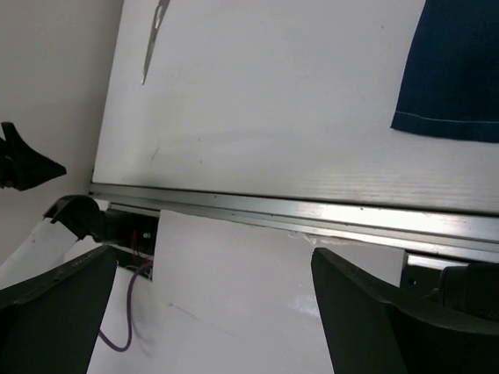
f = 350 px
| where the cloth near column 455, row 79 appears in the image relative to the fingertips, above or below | above |
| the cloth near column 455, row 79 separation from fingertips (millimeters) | 293 |
